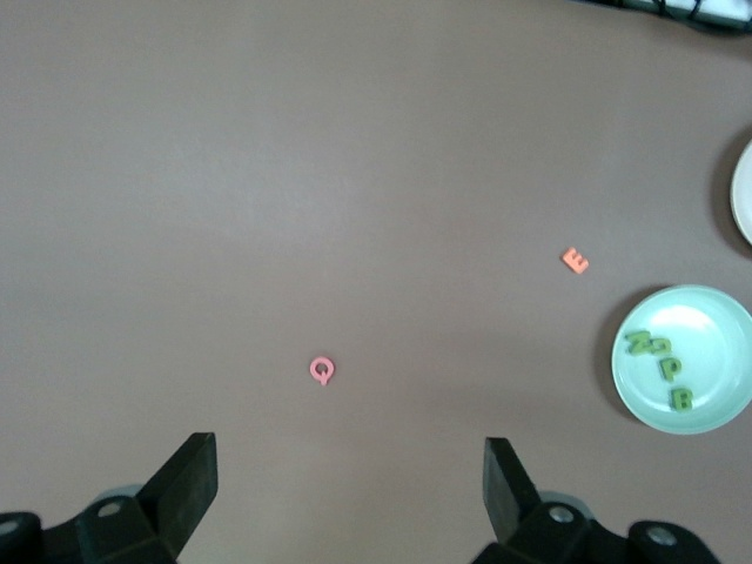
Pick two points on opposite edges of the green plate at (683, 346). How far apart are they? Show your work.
Real span ≈ 20.1 cm
Opposite edges: (682, 286), (682, 434)
Apparent span = 434 - 286 = 148 px
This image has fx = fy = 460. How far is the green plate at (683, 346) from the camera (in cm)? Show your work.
Depth = focal length × real span / apparent span = 460 × 20.1 / 148 = 62.5 cm
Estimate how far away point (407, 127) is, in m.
0.616
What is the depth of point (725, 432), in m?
0.629
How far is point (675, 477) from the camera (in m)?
0.636
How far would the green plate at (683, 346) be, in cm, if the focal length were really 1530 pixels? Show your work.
Depth = focal length × real span / apparent span = 1530 × 20.1 / 148 = 207.8 cm
